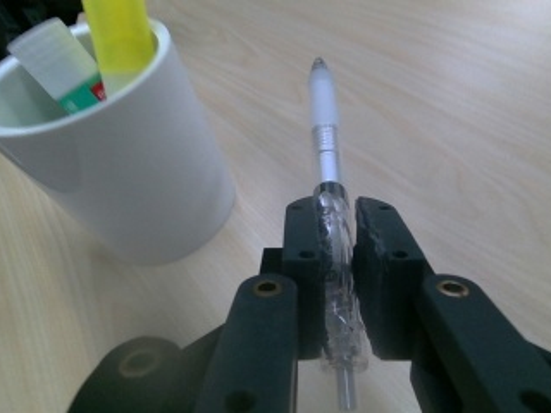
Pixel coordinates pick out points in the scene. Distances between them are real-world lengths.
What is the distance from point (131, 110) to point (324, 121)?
0.239 ft

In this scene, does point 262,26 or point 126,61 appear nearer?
point 126,61

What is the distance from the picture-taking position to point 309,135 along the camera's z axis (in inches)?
9.70

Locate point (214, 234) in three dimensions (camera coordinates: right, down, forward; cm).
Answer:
(-3.3, 1.6, 21.1)

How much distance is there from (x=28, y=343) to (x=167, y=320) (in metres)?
0.073

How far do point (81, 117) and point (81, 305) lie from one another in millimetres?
111

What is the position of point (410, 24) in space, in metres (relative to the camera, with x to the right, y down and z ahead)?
(0.115, -0.154, 0.307)

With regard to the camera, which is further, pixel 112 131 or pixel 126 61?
pixel 126 61

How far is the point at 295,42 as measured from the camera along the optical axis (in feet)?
1.078

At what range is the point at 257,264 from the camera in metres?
0.193

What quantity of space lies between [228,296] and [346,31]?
25.5 centimetres

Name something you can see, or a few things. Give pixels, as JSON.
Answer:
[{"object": "clear pen", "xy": [329, 172]}]

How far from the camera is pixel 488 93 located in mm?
235

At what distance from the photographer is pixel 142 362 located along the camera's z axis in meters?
0.059

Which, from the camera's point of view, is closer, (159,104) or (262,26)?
(159,104)

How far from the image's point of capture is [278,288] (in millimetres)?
71

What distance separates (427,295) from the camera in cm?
6.7

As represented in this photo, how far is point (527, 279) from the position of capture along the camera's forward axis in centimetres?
15.6
